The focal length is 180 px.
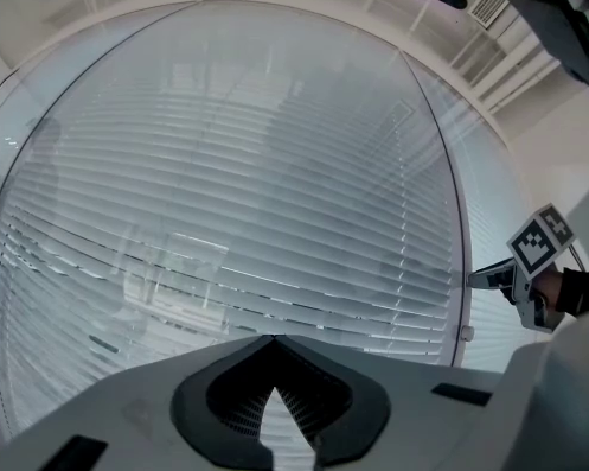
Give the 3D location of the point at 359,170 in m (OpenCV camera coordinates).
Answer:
(0.117, -0.116, 0.307)

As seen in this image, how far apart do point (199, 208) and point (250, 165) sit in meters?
0.098

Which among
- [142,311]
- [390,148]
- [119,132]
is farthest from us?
[390,148]

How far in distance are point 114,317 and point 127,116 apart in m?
0.351

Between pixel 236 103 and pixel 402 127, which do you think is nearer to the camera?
pixel 236 103

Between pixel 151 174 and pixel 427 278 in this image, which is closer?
pixel 151 174

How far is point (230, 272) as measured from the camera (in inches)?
8.13

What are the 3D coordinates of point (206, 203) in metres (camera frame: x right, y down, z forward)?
(-0.116, -0.045, 0.220)

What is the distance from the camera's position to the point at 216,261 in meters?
0.205

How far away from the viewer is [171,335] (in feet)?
0.543

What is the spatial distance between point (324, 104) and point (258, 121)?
154 mm

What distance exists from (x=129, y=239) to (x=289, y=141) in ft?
0.928

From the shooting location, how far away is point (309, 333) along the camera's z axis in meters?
0.215

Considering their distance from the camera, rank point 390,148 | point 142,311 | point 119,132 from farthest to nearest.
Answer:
point 390,148
point 119,132
point 142,311

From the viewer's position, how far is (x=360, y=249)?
0.867 feet

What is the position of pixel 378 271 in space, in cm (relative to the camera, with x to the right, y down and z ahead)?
(13.1, 5.3, 26.5)

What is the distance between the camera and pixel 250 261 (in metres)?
0.216

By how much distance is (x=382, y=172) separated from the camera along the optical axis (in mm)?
323

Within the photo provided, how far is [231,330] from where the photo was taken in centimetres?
18.9

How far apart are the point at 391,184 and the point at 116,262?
46.4 cm

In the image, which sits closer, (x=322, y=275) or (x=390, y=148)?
(x=322, y=275)

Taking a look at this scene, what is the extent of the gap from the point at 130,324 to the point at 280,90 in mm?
473

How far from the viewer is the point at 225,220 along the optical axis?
0.221m
